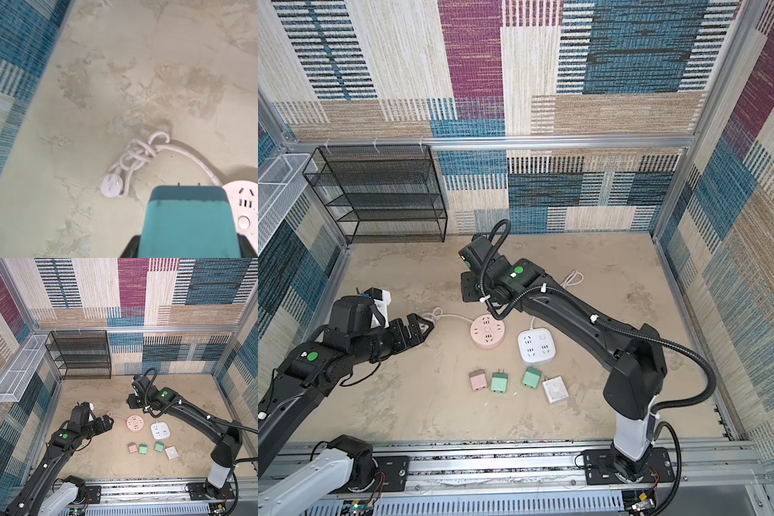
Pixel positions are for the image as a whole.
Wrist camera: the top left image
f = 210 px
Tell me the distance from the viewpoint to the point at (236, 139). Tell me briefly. 289 millimetres or so.
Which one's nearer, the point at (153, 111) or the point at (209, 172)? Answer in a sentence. The closer one is the point at (209, 172).
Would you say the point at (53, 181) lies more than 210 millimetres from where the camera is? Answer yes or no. Yes
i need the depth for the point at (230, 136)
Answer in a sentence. It's about 295 millimetres away.
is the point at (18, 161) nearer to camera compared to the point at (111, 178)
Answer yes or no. No
